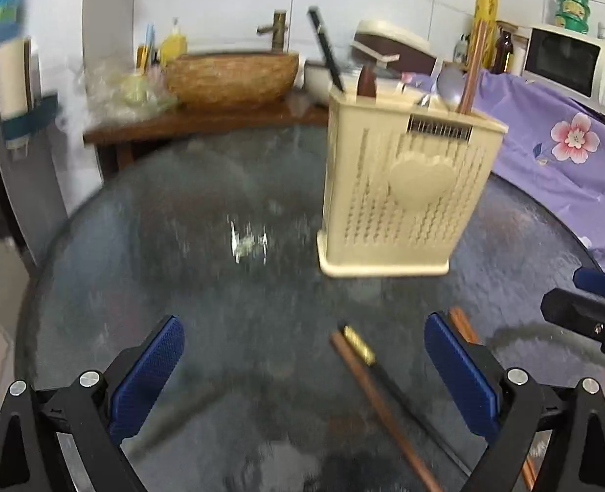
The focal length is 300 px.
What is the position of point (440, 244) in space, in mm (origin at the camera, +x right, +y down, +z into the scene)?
(129, 0, 260)

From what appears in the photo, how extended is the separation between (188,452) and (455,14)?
5.093ft

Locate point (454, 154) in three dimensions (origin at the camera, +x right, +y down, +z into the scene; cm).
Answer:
(11.4, -6.7, 19.8)

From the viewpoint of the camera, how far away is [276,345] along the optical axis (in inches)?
8.37

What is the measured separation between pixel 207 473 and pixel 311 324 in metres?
0.137

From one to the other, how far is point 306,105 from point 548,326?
773 mm

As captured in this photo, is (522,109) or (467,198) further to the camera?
(522,109)

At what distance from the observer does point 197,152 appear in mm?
480

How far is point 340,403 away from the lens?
0.179m

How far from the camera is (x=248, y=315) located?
23.2 cm

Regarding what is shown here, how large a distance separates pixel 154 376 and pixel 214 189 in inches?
12.98

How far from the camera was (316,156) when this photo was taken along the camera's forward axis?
1.621 ft

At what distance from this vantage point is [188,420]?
159 millimetres

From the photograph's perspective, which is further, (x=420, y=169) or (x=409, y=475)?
(x=420, y=169)

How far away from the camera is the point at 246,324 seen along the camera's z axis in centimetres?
22.5

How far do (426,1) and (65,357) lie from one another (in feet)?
4.838

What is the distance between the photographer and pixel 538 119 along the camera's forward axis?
642 millimetres

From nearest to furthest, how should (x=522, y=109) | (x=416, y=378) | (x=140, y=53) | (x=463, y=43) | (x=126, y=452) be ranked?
(x=126, y=452) < (x=416, y=378) < (x=522, y=109) < (x=140, y=53) < (x=463, y=43)

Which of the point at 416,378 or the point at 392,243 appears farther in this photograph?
the point at 392,243

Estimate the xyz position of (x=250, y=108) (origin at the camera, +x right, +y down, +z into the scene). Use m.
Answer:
(-0.135, -0.351, 0.708)

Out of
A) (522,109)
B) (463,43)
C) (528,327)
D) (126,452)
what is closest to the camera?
(126,452)

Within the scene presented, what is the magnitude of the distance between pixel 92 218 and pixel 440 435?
0.423m

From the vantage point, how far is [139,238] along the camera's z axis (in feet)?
0.961
